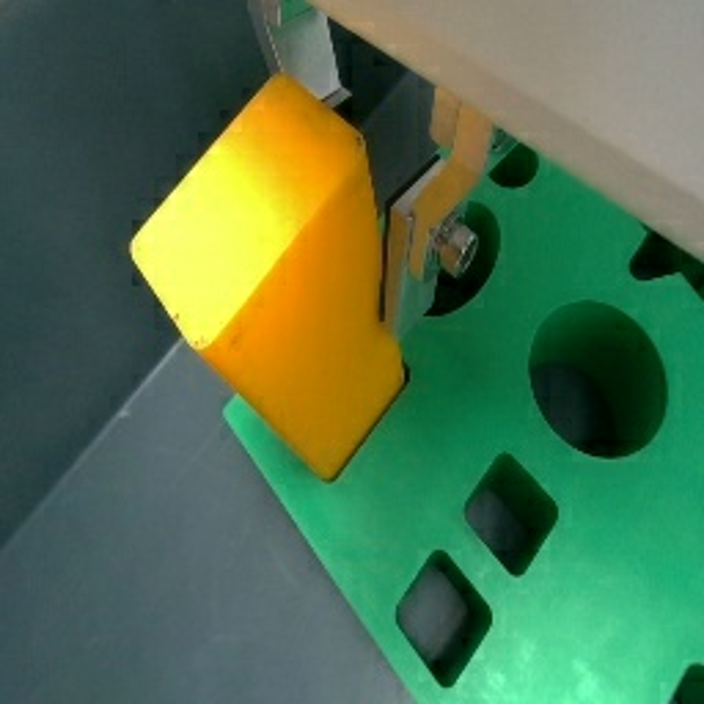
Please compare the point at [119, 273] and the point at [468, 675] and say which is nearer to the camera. point at [468, 675]
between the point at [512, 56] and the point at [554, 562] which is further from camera point at [554, 562]
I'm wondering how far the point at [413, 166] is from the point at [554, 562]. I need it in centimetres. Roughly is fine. 20
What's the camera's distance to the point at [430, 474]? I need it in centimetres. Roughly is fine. 18
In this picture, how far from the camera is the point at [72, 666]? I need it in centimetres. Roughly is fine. 22
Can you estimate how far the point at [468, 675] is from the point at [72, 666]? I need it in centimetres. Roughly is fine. 20
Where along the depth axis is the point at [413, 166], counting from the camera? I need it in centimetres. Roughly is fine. 28
